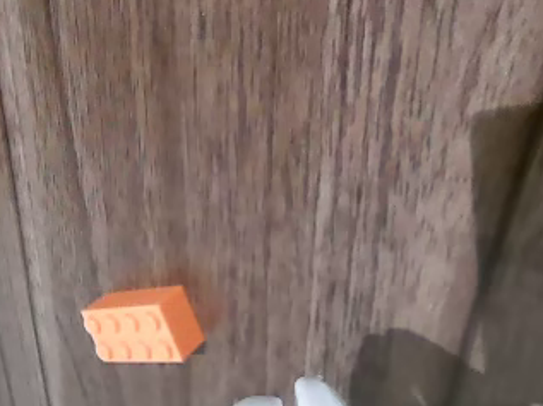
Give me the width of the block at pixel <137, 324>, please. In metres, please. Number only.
0.020
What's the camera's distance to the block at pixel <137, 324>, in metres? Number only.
0.164
